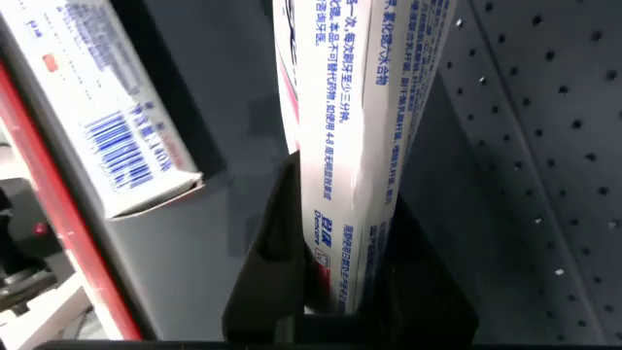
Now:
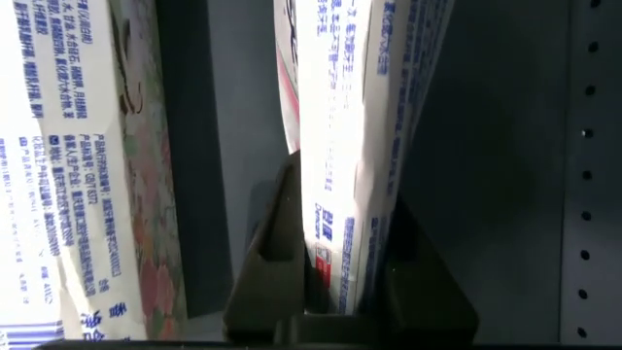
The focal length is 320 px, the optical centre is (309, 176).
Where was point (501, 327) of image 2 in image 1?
[423, 137]
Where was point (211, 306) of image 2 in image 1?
[211, 174]
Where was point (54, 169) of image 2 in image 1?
[83, 24]
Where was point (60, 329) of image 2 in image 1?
[120, 117]
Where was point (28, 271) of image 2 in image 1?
[89, 88]
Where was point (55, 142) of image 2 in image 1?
[77, 9]
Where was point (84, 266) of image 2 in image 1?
[120, 79]
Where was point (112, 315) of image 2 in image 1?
[147, 108]
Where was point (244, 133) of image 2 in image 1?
[187, 46]
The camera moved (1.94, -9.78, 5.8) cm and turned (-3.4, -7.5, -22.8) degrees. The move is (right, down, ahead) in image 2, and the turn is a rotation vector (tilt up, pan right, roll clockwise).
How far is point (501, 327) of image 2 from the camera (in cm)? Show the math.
In image 1: (423, 137)
Lens distortion: small
Without the rotation = (423, 137) rotated by (3.4, 7.5, 22.8) degrees = (483, 174)
Disparity in y = 174 - 327 = -153 px
Pixels from centre = 174 - 176 = -2 px
Depth = (focal length * move down - pixels from centre * move ahead) / disparity = (320 * (-9.78) - (-2) * 5.8) / (-153) = (-3129.6 - (-11.6)) / (-153) = -3118 / (-153) = 20.4 cm
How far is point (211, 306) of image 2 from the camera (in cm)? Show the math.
In image 1: (211, 174)
Lens distortion: small
Without the rotation = (211, 174) rotated by (3.4, 7.5, 22.8) degrees = (266, 127)
Disparity in y = 127 - 306 = -179 px
Pixels from centre = 127 - 176 = -49 px
Depth = (focal length * move down - pixels from centre * move ahead) / disparity = (320 * (-9.78) - (-49) * 5.8) / (-179) = (-3129.6 - (-284.2)) / (-179) = -2845.4 / (-179) = 15.9 cm
